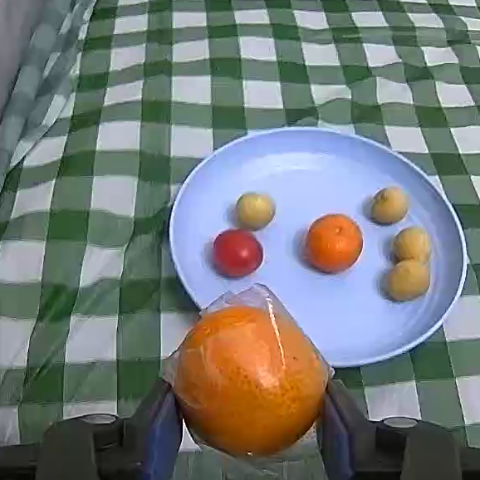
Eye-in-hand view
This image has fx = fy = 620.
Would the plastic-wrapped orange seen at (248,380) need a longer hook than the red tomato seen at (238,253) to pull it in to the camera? no
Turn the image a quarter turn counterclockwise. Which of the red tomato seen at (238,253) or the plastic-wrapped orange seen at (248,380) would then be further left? the red tomato
